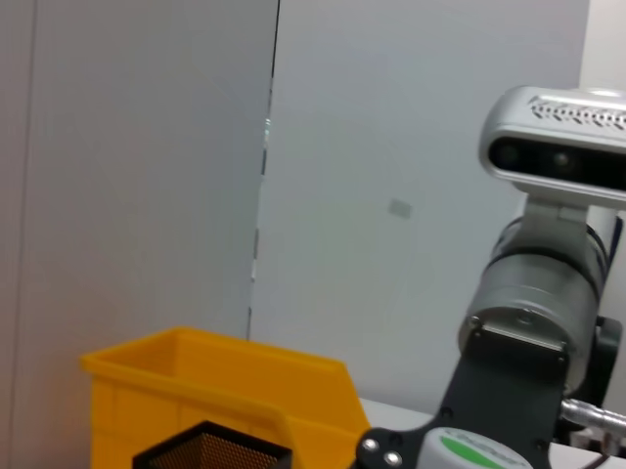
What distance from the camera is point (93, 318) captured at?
1.839 feet

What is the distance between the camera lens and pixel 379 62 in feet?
2.620

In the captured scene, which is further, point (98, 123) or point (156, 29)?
point (156, 29)

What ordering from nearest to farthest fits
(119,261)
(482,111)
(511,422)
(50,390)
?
(511,422), (50,390), (119,261), (482,111)

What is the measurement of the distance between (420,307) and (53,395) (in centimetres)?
47.2

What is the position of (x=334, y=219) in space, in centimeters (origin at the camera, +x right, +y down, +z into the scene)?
(3.8, -2.4, 82.7)

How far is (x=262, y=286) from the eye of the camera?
2.807ft

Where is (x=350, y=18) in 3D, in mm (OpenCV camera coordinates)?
(59, -294, 803)

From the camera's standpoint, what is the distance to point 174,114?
2.089 feet

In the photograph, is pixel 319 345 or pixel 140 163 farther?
pixel 319 345

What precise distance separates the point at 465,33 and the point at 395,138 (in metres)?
0.157

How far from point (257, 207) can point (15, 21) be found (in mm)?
438

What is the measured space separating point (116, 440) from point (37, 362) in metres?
0.095

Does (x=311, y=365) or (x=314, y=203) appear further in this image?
(x=314, y=203)

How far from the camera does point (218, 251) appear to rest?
75.8 centimetres

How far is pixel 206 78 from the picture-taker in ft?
2.250

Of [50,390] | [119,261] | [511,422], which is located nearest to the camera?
[511,422]

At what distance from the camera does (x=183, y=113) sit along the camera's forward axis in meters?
0.652

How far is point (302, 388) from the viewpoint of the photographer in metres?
0.556

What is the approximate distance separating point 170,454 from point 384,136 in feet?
1.770

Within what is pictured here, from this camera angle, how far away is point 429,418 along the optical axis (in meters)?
0.764

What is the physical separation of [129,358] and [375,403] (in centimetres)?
38.0

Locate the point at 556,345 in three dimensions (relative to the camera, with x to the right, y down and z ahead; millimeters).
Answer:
(103, 45, 247)
